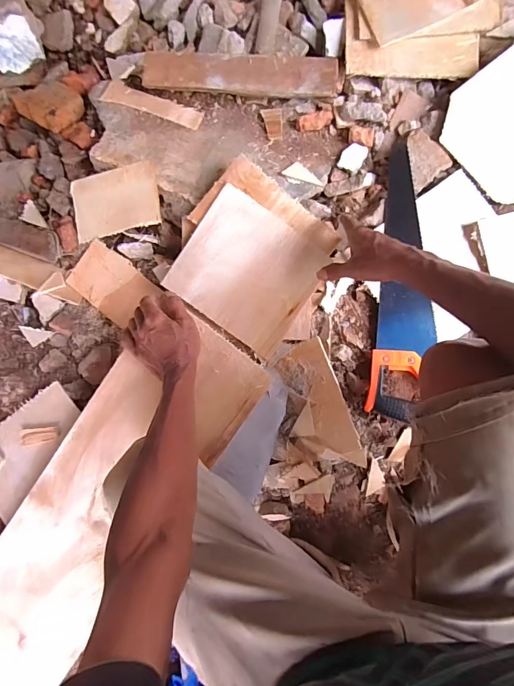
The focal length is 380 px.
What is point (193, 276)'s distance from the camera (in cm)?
60.9

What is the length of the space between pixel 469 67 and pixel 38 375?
879mm

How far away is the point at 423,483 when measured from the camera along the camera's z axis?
407mm

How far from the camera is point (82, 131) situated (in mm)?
717

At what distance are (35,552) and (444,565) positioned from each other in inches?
24.15

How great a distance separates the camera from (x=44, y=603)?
628 mm

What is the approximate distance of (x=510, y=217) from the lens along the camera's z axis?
0.596 meters

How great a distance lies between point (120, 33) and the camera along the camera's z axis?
73.2cm

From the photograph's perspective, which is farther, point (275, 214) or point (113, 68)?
point (113, 68)

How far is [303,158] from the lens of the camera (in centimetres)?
64.7

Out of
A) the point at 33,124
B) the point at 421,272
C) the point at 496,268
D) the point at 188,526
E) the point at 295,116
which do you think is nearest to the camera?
the point at 188,526

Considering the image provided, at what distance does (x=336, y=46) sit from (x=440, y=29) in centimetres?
16.0

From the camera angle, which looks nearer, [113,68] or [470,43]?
[470,43]

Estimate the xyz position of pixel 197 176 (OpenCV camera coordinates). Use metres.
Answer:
(-0.100, -0.281, 0.648)

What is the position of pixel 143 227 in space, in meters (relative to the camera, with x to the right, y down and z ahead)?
(-0.201, -0.205, 0.680)

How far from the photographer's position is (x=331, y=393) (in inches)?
24.65

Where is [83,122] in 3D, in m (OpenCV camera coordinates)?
(-0.328, -0.418, 0.725)

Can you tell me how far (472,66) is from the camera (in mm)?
611

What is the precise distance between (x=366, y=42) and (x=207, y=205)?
36.7 centimetres

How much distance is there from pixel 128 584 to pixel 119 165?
2.077ft

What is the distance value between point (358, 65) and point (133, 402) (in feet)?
2.144

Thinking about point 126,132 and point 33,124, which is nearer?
point 126,132

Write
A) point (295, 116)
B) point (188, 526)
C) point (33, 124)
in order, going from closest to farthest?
point (188, 526) → point (295, 116) → point (33, 124)
